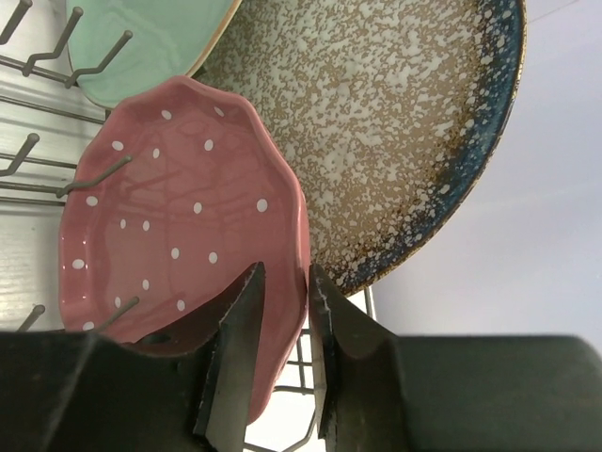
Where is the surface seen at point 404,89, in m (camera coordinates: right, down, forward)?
(0.056, -0.077, 0.198)

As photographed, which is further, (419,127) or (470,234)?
(470,234)

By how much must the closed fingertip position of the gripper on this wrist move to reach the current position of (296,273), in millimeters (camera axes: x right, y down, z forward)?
(4, 0, 1)

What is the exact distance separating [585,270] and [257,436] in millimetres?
460

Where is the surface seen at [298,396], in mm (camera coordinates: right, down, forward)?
(-3, 196, 437)

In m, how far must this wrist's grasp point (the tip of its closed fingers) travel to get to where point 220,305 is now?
0.054

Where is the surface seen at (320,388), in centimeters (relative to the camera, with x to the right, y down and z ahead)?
(0.5, 4.5, 10.5)

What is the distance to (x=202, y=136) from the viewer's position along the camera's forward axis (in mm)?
193

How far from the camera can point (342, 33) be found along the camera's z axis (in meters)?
0.223

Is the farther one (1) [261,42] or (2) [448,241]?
(2) [448,241]

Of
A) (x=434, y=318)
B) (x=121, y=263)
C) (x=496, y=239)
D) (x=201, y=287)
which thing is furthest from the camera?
(x=434, y=318)

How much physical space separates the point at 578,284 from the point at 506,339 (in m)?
0.569

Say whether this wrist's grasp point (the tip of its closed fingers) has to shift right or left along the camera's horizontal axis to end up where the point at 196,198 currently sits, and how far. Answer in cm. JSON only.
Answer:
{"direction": "left", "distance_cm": 4.9}

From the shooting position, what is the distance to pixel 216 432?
0.073m

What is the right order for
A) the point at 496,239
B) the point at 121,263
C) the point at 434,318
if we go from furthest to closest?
the point at 434,318
the point at 496,239
the point at 121,263

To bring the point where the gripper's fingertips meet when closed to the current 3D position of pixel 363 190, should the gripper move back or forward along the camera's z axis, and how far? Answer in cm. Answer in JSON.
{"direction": "forward", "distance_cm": 5.6}

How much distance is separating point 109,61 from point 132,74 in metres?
0.023

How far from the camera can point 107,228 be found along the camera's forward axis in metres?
0.238

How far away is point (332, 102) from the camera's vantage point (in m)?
0.222

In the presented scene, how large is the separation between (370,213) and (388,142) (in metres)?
0.040

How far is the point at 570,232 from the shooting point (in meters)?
0.489

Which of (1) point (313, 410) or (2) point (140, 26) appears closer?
(2) point (140, 26)

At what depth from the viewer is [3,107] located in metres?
0.260

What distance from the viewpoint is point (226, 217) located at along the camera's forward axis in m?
0.180

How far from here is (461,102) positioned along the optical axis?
180 mm

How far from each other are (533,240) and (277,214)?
48.8cm

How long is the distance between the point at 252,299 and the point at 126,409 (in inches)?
3.10
